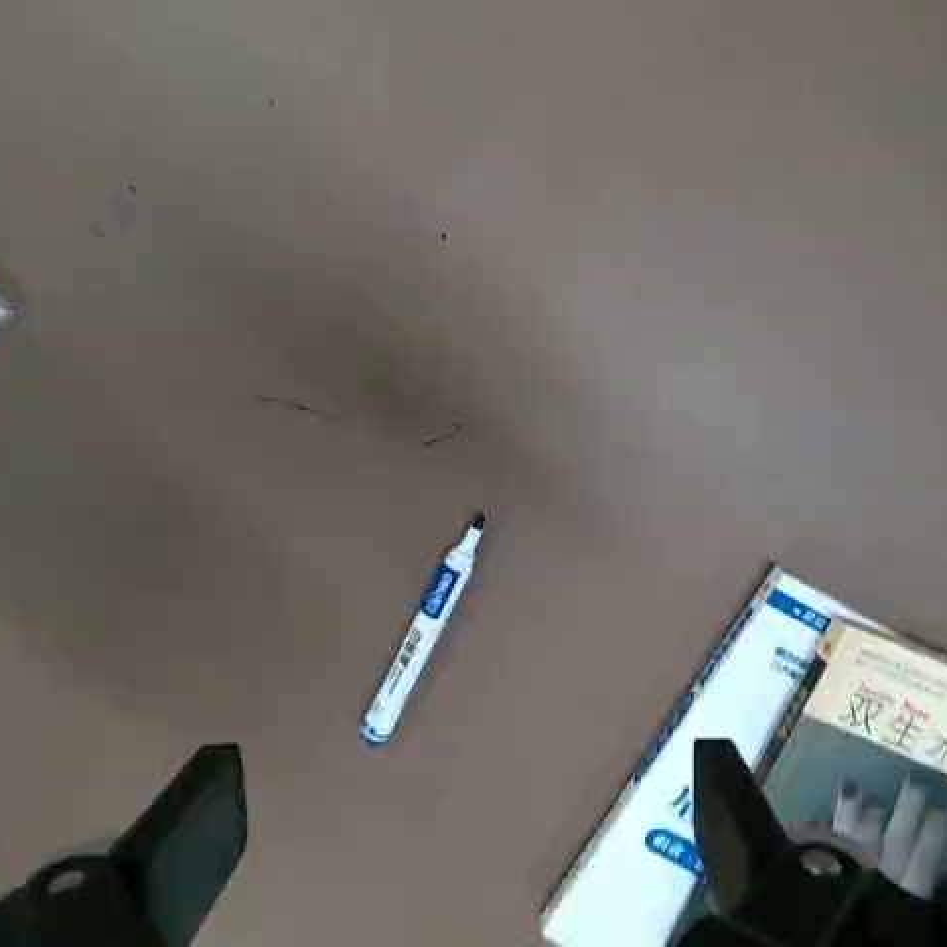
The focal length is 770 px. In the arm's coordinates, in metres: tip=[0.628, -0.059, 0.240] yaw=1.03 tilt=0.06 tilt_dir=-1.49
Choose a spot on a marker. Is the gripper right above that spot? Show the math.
Marker: pixel (450, 577)
Spot straight below the gripper: (525, 514)
Offset right in the picture ~ -0.038 m
Offset up in the picture ~ -0.031 m
Picture right, in the arm's axes = (cos(yaw), sin(yaw)) = (cos(1.03), sin(1.03)) = (0.515, 0.857)
Picture up, in the arm's axes = (-sin(yaw), cos(yaw)) = (-0.857, 0.515)
Move = offset right * picture right + offset up * picture up = -0.038 * (0.515, 0.857) + (-0.031) * (-0.857, 0.515) = (0.007, -0.049) m
Target = tip + move = (0.628, -0.059) + (0.007, -0.049) = (0.635, -0.108) m
Distance to move = sqrt(0.007**2 + (-0.049)**2) = 0.049 m
Lined up (within 0.02 m)? 0.049 >= 0.02, so no
